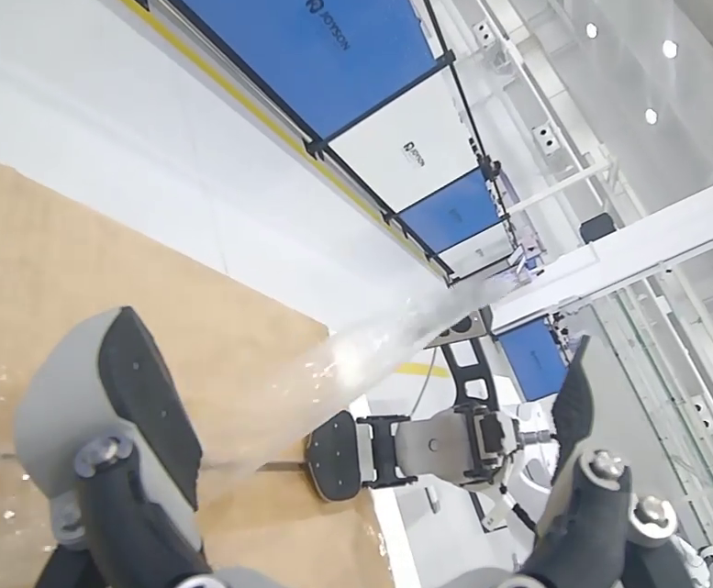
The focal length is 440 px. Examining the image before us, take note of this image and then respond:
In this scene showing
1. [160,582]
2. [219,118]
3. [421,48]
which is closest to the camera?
[160,582]

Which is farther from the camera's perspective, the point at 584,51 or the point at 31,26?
the point at 584,51

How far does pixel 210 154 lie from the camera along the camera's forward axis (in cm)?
193.0

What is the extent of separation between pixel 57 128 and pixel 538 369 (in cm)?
531.6

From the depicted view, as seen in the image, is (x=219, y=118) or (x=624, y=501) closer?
(x=624, y=501)

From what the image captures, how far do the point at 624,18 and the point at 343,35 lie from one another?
175.52 inches

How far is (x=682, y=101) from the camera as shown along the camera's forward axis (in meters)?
4.795

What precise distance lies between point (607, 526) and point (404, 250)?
415.5 centimetres

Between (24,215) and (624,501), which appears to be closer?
(624,501)

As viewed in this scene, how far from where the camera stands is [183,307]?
233mm

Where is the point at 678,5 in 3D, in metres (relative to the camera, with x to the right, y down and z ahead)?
(3.392, -3.068, 4.490)

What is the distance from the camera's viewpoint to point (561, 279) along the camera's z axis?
5.069 meters

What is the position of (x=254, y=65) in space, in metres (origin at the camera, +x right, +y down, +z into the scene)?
(-0.546, -1.225, 2.388)

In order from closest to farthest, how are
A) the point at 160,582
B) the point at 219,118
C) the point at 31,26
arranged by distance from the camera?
the point at 160,582
the point at 31,26
the point at 219,118

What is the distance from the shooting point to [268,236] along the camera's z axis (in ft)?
6.828

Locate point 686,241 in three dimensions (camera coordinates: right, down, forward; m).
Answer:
(3.289, -0.526, 4.268)

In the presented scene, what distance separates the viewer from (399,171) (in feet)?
11.465

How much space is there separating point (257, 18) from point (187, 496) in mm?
2545

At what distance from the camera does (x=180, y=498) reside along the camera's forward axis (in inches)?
3.31

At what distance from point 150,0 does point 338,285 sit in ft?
5.310

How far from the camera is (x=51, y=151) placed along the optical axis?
47.41 inches

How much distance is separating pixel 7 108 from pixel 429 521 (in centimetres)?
242.5

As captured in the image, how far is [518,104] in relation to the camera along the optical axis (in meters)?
5.930
